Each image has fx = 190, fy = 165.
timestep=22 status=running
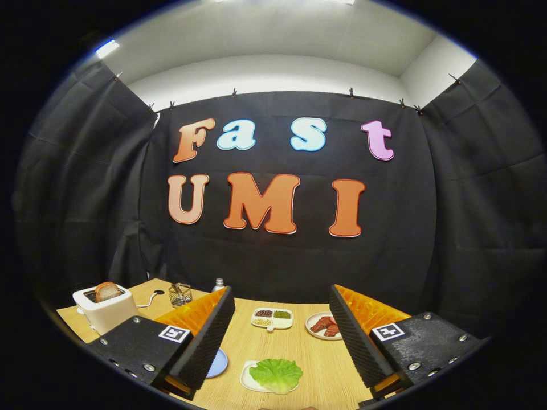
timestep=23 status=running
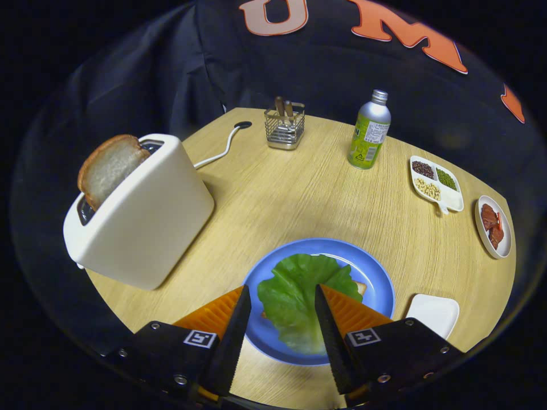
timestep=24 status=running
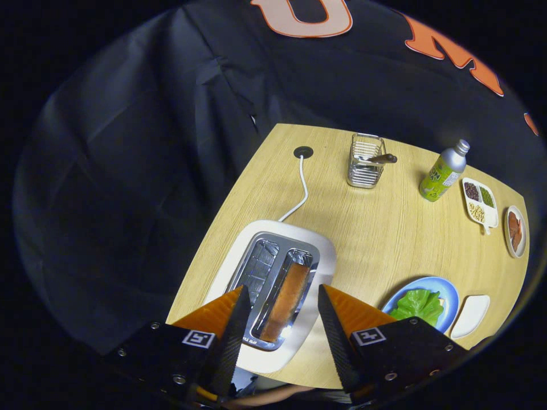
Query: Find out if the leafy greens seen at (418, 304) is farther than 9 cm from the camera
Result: yes
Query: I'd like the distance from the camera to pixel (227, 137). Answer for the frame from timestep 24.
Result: The depth is 83.7 cm.
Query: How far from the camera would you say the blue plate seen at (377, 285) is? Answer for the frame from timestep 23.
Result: Roughly 20.6 cm from the viewpoint.
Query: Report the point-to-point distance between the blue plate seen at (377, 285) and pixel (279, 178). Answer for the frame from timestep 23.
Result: 29.4 cm
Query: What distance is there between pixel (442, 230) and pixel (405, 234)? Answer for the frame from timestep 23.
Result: The distance is about 10.3 cm.
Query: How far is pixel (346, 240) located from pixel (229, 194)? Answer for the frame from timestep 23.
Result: It comes to 24.0 cm.
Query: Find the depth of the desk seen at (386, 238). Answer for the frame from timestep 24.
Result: 33.6 cm.
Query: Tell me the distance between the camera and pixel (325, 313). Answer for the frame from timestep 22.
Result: The depth is 60.6 cm.
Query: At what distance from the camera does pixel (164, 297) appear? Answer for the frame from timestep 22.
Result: 67.5 cm or so.
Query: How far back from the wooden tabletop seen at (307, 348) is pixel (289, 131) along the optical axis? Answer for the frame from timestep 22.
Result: 56.3 cm farther.
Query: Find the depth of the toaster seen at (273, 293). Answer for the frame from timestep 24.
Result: Maybe 18.5 cm.
